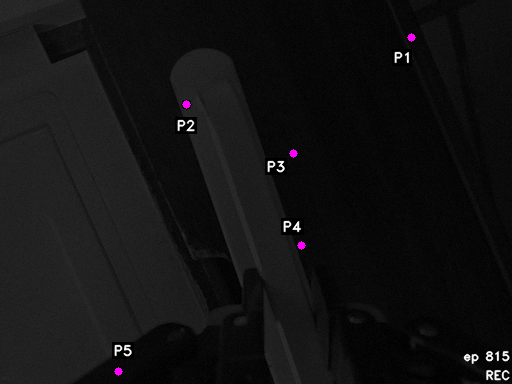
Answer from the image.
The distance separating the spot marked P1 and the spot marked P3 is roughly 5 in.
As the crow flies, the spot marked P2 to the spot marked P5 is 4 in.
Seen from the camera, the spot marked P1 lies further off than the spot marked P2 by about 4 in.
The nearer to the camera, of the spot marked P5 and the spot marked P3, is the spot marked P5.
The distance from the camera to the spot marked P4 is 7 in.
